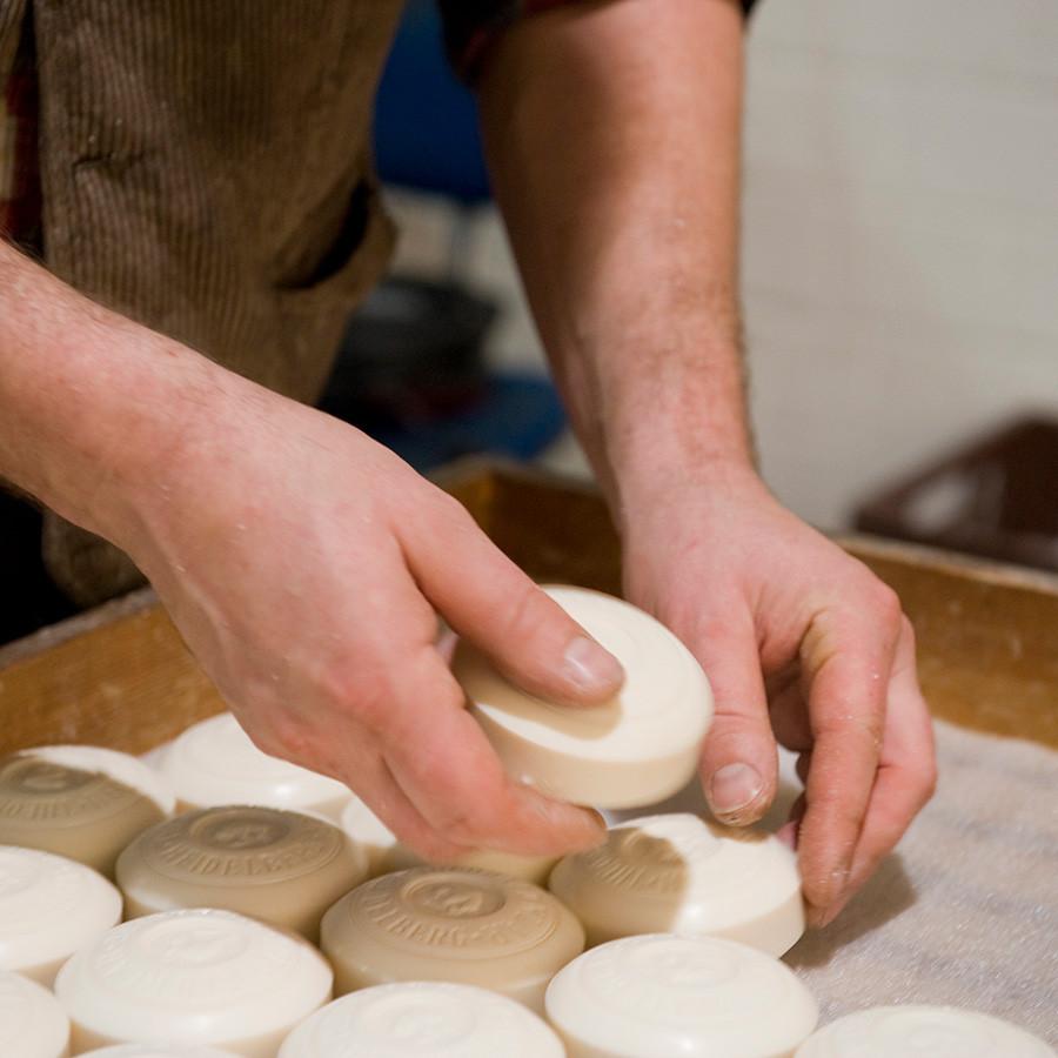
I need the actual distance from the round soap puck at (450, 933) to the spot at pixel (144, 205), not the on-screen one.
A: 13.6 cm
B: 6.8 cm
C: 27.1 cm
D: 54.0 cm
C

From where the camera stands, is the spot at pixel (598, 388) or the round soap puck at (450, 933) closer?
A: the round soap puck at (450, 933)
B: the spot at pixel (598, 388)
A

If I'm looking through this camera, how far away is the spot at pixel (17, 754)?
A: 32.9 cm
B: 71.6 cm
B

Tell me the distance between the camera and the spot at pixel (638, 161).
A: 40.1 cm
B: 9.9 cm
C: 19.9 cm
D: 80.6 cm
D

